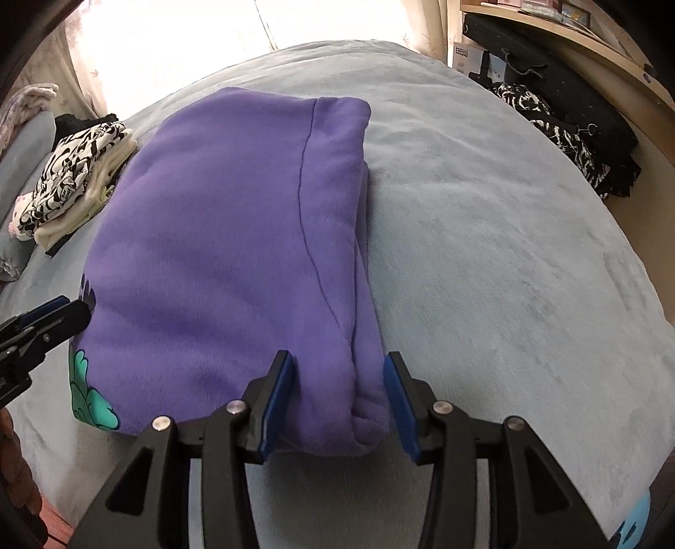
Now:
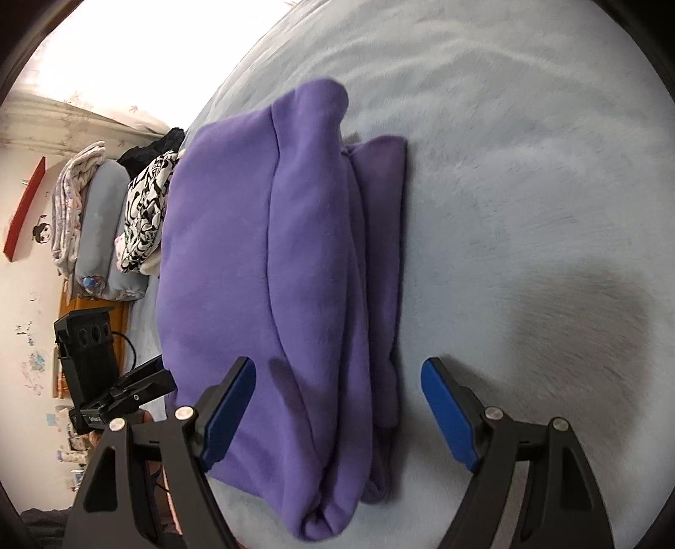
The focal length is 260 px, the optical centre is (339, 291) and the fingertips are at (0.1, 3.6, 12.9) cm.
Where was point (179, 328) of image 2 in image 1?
[157, 224]
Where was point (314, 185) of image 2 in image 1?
[351, 153]
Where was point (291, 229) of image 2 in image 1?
[328, 171]
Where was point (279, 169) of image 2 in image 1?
[311, 138]
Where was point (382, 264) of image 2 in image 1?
[359, 228]
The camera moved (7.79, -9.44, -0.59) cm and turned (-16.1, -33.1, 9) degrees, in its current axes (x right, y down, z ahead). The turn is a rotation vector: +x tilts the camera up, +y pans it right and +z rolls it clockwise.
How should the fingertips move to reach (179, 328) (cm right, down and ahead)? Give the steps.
In image 1: (157, 224)
Lens distortion: large, but it mostly cancels out here
Corrected for the turn = (157, 224) rotated by (16.1, 33.1, -9) degrees = (311, 176)
Disparity in y = 176 - 328 = -152 px
Pixels from centre = 176 - 291 = -115 px
Depth = (focal length * move down - pixels from centre * move ahead) / disparity = (260 * (-9.44) - (-115) * (-0.59)) / (-152) = (-2454.4 - 67.85) / (-152) = -2522.25 / (-152) = 16.6 cm
Right of the camera ≈ -11.9 cm
Down from the camera ≈ 2.8 cm
Offset = (right, down, depth) - fingertips = (-11.9, 2.8, 16.6) - (0.1, 3.6, 12.9) = (-12.0, -0.8, 3.7) cm
Between the fingers? no
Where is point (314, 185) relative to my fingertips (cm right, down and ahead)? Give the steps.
In image 1: (351, 153)
Lens distortion: too large to triangulate
Depth ≈ 11.3 cm
Right of the camera ≈ -1.1 cm
Down from the camera ≈ -4.9 cm
Offset = (right, down, depth) - fingertips = (-1.1, -4.9, 11.3) - (0.1, 3.6, 12.9) = (-1.2, -8.5, -1.6) cm
Between the fingers? no
